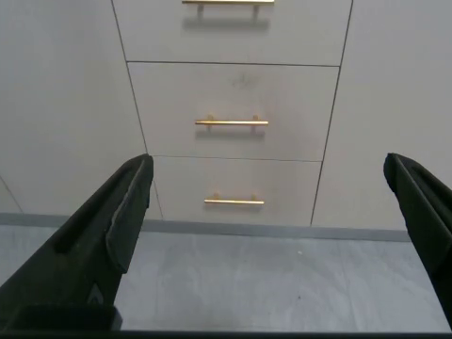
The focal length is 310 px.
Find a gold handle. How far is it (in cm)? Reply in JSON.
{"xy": [215, 199], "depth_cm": 80.7}
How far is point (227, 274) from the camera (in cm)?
85.0
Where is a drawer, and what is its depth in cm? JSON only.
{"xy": [290, 32], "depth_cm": 53.4}
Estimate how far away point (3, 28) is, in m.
0.554
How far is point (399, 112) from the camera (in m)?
0.624
